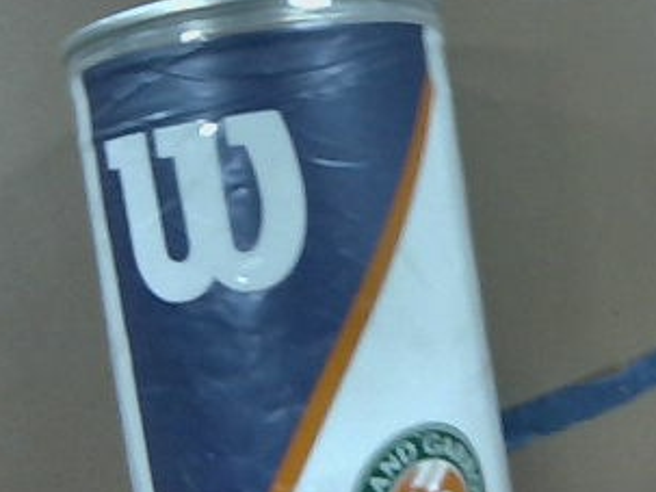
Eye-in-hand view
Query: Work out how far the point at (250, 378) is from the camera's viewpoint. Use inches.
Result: roughly 7 inches
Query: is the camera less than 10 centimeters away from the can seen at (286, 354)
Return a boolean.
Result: false
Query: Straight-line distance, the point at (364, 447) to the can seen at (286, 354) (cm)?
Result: roughly 2 centimeters
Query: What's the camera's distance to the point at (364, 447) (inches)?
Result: roughly 7 inches
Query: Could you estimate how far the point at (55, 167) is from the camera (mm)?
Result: roughly 245 millimeters
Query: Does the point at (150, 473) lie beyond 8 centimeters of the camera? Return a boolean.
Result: true
